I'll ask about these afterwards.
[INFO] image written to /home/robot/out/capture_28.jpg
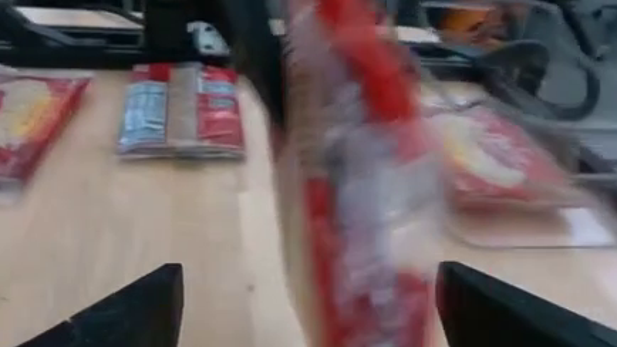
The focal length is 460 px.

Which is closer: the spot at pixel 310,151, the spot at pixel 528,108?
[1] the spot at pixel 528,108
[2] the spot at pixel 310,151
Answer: [2] the spot at pixel 310,151
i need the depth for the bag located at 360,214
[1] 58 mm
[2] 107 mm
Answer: [2] 107 mm
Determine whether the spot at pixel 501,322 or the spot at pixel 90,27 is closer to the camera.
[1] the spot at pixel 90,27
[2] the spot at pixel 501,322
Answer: [2] the spot at pixel 501,322
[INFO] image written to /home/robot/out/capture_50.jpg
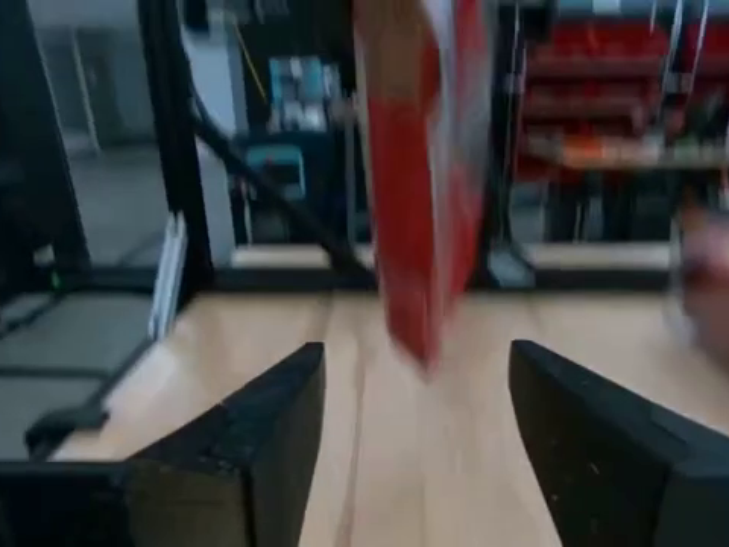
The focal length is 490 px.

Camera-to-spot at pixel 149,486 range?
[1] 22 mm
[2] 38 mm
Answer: [2] 38 mm
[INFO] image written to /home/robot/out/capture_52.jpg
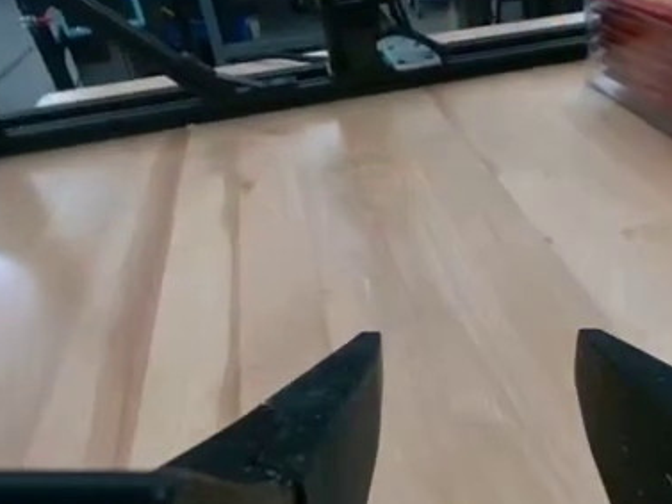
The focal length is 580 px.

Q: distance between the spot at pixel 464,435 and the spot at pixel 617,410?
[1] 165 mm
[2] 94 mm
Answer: [1] 165 mm
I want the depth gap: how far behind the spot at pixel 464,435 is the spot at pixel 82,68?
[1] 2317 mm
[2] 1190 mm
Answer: [1] 2317 mm
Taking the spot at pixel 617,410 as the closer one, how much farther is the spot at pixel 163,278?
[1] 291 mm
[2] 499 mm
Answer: [1] 291 mm
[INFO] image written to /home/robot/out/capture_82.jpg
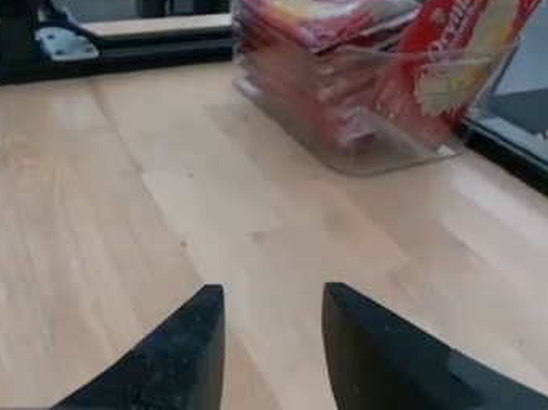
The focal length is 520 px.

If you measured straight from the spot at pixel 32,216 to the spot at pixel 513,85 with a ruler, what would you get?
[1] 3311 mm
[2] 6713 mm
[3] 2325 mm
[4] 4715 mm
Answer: [1] 3311 mm
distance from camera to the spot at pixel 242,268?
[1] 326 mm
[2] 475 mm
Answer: [1] 326 mm
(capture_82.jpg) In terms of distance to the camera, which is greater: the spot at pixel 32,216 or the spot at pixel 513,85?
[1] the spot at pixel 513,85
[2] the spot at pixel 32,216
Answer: [1] the spot at pixel 513,85
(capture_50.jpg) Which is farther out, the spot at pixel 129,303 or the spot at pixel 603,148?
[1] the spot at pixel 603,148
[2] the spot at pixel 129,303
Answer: [1] the spot at pixel 603,148
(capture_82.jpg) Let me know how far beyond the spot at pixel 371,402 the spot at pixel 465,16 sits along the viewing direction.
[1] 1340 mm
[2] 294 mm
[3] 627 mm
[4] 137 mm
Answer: [2] 294 mm
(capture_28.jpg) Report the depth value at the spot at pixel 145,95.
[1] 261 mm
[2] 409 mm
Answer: [2] 409 mm
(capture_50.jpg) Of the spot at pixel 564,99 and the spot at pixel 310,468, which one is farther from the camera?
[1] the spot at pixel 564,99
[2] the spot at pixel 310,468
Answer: [1] the spot at pixel 564,99
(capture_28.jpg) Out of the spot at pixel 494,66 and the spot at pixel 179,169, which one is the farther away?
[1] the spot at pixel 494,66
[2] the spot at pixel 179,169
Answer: [1] the spot at pixel 494,66
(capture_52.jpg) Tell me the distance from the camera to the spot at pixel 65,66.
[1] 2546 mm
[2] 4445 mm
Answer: [1] 2546 mm
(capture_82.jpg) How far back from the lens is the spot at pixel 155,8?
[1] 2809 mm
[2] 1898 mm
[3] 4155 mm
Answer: [1] 2809 mm
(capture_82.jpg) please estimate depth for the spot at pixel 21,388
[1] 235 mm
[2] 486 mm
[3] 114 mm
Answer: [1] 235 mm
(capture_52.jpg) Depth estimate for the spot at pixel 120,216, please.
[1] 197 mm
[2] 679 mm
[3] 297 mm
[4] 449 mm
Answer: [4] 449 mm
